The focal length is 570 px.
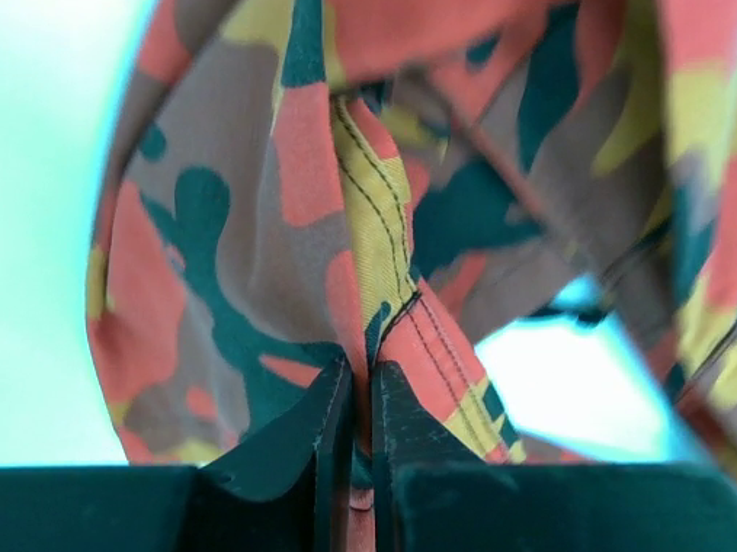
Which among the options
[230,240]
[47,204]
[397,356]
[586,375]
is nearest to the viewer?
[397,356]

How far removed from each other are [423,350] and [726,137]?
152 mm

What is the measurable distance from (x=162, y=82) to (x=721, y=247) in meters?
0.235

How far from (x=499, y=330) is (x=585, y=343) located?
0.151ft

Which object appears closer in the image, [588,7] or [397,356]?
[397,356]

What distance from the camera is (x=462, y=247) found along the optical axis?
243 mm

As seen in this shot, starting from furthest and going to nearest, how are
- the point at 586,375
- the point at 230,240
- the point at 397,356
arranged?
the point at 586,375, the point at 230,240, the point at 397,356

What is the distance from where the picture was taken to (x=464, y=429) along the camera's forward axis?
17.5 cm

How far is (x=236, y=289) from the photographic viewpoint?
20.0cm

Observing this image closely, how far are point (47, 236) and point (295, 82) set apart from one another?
14.9cm

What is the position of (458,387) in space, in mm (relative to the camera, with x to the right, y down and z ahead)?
(28, 34, 173)

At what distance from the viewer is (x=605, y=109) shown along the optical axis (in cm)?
22.4

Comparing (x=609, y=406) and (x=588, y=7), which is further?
(x=609, y=406)

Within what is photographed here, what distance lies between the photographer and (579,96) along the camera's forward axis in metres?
0.224

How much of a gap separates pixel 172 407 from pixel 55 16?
16.1 centimetres

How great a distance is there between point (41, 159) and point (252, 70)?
0.100m

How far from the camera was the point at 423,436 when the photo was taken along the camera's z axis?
0.088 metres

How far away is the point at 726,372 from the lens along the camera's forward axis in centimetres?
25.9

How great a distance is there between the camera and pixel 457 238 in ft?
0.793

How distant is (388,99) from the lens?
0.216m

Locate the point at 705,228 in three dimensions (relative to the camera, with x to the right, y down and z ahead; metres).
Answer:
(0.138, -0.019, 0.229)

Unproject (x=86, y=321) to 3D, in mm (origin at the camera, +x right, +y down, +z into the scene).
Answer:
(-122, 20, 248)
